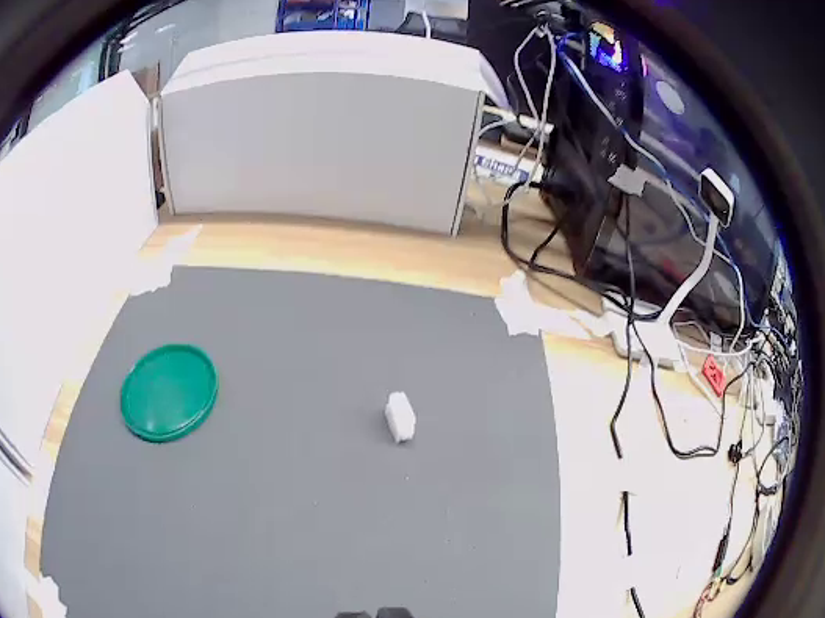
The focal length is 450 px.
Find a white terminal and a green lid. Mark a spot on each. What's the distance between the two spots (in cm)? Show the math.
White terminal: pixel (399, 413), depth ≈ 28.9 cm
Green lid: pixel (169, 388), depth ≈ 30.7 cm
Gap in the image plane ≈ 17.2 cm
Depth gap = 30.7 − 28.9 = 1.8 cm
Straight-line distance = √(gap in the image plane² + depth gap²) = √(17.2² + 1.8²) = 17.3 cm
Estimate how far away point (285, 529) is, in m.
0.256
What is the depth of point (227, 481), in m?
0.272
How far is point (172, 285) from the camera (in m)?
0.380
